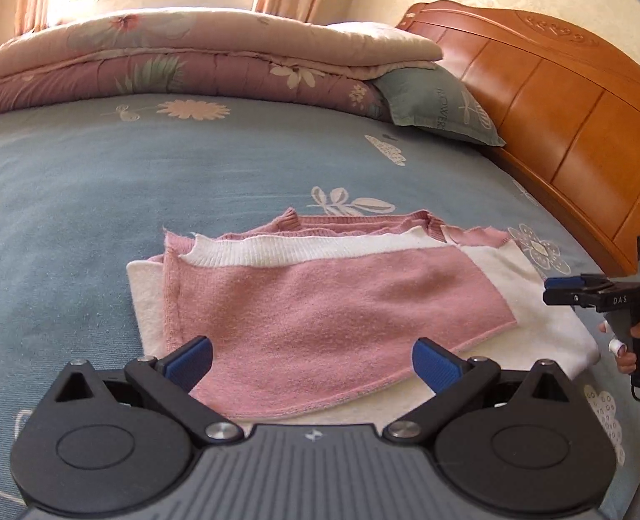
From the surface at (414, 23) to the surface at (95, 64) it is 144.5 centimetres.
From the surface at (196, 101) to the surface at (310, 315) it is 56.5 centimetres.
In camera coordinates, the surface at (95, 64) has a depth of 45.8 centimetres.
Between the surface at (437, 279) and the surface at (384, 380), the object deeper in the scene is the surface at (437, 279).
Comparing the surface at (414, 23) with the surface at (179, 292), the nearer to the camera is the surface at (179, 292).
